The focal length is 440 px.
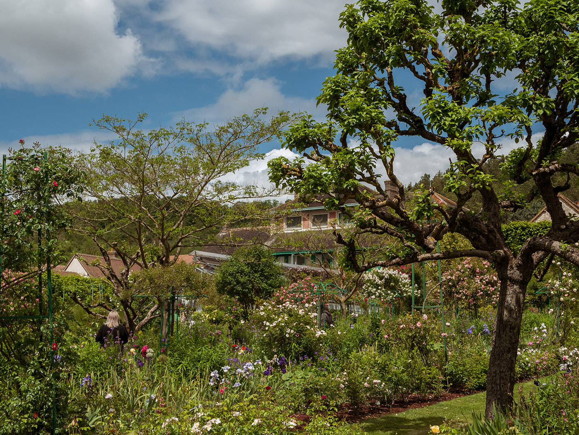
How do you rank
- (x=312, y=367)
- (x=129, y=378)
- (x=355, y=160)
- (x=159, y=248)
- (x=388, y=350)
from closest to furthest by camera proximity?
(x=355, y=160) → (x=129, y=378) → (x=312, y=367) → (x=388, y=350) → (x=159, y=248)

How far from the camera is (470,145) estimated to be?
485cm

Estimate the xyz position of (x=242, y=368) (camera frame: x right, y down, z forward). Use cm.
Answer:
(-68, 216, 634)

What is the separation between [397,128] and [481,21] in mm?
1711

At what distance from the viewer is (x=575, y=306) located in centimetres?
1035

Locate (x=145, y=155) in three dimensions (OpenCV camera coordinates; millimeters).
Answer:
(-3289, -1410, 10156)

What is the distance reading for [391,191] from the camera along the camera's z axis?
53.0 ft

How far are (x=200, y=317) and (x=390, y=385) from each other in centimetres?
673

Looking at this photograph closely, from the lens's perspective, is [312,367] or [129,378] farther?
[312,367]

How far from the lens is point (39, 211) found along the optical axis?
4.60 metres

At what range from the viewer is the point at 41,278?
4.67 m

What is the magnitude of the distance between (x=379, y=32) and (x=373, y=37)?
17 centimetres

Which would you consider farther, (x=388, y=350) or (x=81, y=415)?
(x=388, y=350)

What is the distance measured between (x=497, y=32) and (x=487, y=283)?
1185 centimetres

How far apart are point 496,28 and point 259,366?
5756 mm

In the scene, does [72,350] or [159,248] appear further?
[159,248]

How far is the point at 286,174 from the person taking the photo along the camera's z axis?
19.7 feet

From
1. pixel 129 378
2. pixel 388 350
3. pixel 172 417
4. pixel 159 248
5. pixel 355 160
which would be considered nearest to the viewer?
pixel 172 417

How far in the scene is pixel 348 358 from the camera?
8750 millimetres

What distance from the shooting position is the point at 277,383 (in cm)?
695

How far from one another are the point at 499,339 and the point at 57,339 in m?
5.04

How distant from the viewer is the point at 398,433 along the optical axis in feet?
19.1

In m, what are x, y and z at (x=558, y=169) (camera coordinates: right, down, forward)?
(3.19, -0.57, 5.26)
